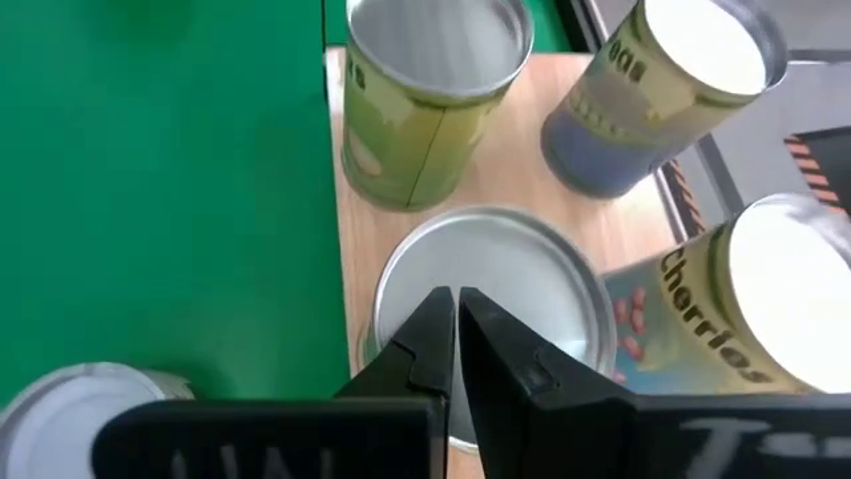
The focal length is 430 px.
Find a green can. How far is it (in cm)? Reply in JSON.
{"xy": [426, 92], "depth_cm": 14.2}
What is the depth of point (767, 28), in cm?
18.7
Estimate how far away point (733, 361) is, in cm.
14.3
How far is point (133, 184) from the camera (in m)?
0.251
